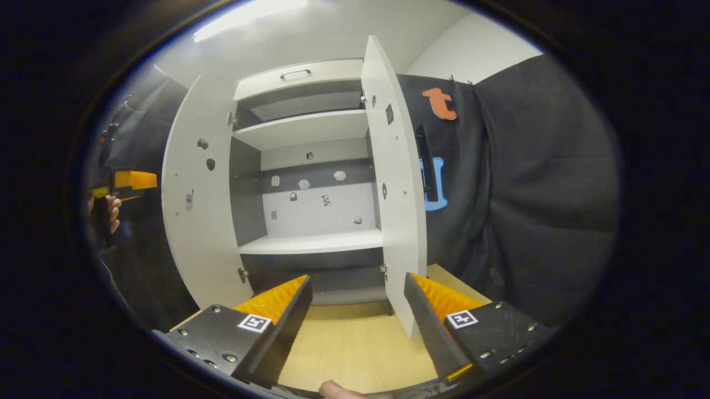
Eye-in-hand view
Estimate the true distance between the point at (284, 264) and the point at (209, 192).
539 mm
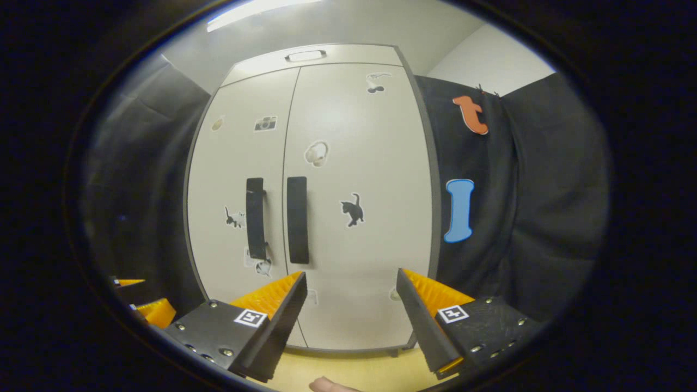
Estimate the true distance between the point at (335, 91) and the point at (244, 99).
212 mm
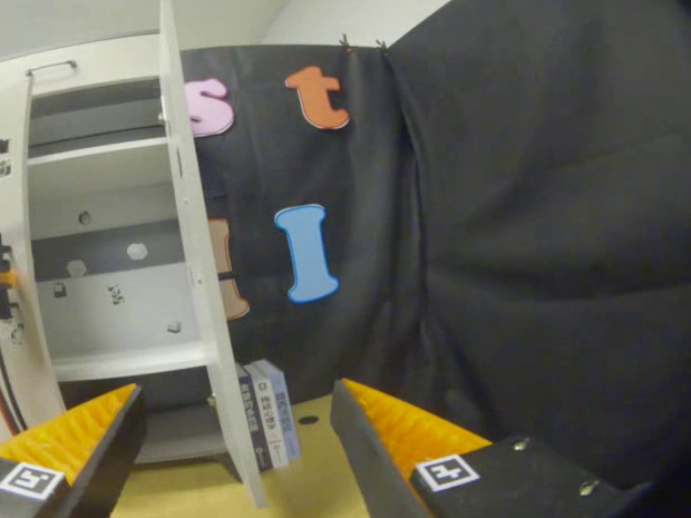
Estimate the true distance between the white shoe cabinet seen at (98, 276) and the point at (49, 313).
175 mm
